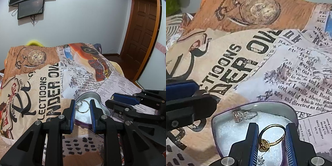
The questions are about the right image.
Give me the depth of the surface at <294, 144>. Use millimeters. About 90 millimeters.
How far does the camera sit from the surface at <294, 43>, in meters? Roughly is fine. The depth is 0.32 meters.
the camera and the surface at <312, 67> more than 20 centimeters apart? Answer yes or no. yes
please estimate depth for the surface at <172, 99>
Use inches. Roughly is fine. 5 inches or so.
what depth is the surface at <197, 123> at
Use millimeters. 226 millimeters, roughly.
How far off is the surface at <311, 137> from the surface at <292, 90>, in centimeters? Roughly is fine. 7 centimeters
